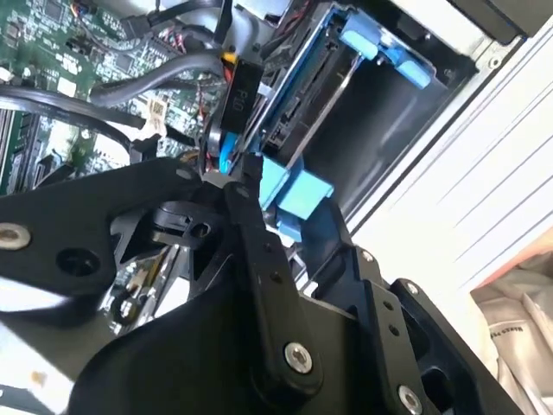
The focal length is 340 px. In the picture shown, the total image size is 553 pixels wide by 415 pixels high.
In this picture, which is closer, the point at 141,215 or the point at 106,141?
the point at 141,215

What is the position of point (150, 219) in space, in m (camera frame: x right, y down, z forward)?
(-0.035, 0.003, 0.095)

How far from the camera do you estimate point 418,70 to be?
0.497 feet

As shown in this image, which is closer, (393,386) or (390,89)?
(393,386)

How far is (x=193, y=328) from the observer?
0.222ft

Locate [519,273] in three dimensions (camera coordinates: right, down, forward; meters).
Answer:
(0.463, 0.127, 0.642)

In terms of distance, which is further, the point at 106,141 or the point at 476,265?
the point at 476,265

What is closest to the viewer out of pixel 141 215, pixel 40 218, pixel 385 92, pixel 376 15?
pixel 40 218

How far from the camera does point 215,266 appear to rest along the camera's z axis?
3.96 inches

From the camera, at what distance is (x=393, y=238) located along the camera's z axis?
0.397m

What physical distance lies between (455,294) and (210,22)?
43.1 cm

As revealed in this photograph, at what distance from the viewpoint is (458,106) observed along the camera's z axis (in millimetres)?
154

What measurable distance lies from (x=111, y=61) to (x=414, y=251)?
36.9cm

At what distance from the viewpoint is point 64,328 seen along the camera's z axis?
0.199 feet

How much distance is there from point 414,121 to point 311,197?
68mm

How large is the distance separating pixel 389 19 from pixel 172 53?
190 millimetres

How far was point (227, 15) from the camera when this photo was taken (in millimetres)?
199

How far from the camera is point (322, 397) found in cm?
6.6

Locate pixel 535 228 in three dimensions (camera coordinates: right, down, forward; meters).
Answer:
(0.301, 0.025, 0.392)

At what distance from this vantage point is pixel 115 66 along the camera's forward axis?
28.3 centimetres

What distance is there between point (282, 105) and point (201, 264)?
0.311 ft

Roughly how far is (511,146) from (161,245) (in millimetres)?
364

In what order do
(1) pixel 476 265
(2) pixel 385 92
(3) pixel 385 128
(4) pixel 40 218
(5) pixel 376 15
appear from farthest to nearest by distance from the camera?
1. (1) pixel 476 265
2. (2) pixel 385 92
3. (3) pixel 385 128
4. (5) pixel 376 15
5. (4) pixel 40 218
